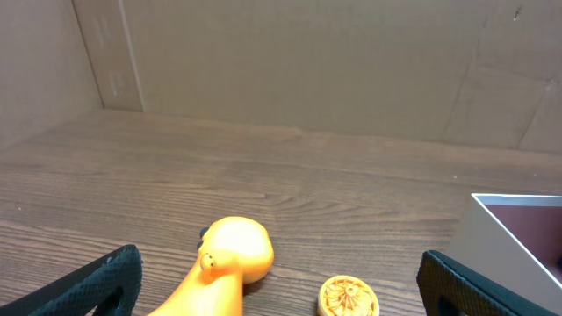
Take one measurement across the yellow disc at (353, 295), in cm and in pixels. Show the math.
Real size ≈ 4.9 cm
Edges: (319, 295), (375, 295)
Size in the image = 375 − 319 = 56 px
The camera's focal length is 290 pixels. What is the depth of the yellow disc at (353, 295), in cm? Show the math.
Distance = focal length × real size ÷ size in the image = 290 × 4.9 ÷ 56 = 25.4 cm
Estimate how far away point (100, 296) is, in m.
0.074
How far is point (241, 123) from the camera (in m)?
0.635
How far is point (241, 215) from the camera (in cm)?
36.9
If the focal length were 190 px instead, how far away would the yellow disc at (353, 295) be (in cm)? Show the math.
Distance = focal length × real size ÷ size in the image = 190 × 4.9 ÷ 56 = 16.6 cm
